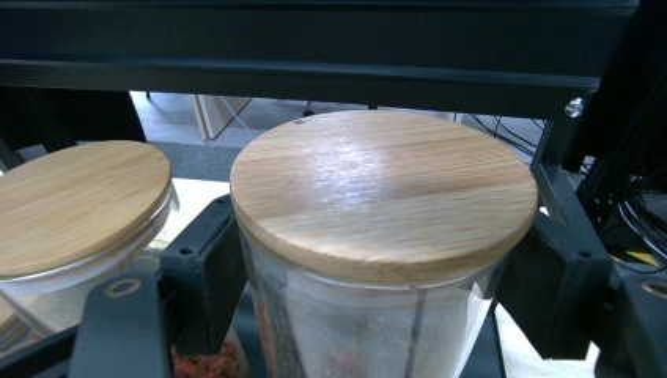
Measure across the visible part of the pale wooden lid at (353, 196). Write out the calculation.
Real size ≈ 5.5 cm
Endpoints: (233, 196), (535, 196)
Apparent size = 535 - 233 = 302 px
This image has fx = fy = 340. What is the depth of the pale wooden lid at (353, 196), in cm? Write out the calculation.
Depth = focal length · real size / apparent size = 340 · 5.5 / 302 = 6.2 cm
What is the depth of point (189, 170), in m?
1.525
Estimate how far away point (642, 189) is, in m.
1.104
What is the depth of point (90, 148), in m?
0.142
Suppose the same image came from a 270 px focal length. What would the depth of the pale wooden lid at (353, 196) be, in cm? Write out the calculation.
Depth = focal length · real size / apparent size = 270 · 5.5 / 302 = 4.9 cm
